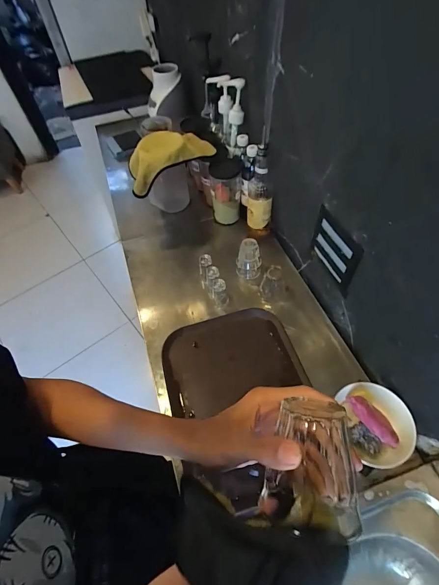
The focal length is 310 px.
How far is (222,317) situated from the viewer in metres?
0.814

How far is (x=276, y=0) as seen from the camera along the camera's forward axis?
2.069ft

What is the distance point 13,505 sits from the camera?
0.270 meters

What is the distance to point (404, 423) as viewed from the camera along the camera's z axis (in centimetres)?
59.0

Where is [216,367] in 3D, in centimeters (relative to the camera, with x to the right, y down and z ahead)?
(-0.7, 18.2, 76.2)

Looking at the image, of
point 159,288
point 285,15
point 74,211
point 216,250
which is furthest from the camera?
point 74,211

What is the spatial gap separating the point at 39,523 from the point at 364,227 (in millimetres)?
619

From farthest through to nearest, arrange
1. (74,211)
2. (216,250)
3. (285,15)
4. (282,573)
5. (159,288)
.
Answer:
(74,211) → (216,250) → (159,288) → (285,15) → (282,573)

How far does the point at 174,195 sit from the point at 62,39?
1536 mm

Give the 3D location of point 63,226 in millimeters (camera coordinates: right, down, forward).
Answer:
(-1122, -470, 2259)

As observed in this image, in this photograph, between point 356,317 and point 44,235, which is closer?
point 356,317

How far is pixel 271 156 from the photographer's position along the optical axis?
78.4 centimetres

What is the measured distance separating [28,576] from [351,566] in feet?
1.974

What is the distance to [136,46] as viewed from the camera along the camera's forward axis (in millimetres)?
1688

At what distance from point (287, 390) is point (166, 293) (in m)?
0.641

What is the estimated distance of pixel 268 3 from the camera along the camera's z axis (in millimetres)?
632

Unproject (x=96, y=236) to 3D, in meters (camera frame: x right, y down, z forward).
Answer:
(-0.834, -0.376, 2.126)

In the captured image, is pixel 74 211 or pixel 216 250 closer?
pixel 216 250

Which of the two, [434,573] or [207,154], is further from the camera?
[207,154]

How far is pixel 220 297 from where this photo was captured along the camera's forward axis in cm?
85.8

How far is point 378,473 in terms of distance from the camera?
1.952 ft

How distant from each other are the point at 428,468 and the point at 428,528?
0.306ft

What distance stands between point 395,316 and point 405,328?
25 mm
